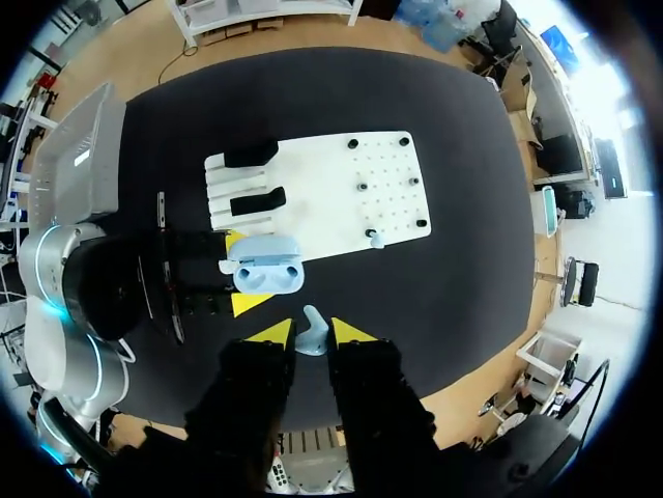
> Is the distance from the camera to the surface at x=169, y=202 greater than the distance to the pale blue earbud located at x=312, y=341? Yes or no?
Yes
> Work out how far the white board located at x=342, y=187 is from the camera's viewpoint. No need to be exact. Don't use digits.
Twenty-seven centimetres
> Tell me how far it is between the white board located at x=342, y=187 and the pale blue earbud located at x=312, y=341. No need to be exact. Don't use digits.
Twenty-one centimetres
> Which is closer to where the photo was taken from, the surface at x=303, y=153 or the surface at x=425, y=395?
The surface at x=303, y=153
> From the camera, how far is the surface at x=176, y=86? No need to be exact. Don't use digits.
Twenty-four centimetres
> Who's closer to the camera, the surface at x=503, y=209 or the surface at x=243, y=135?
The surface at x=243, y=135
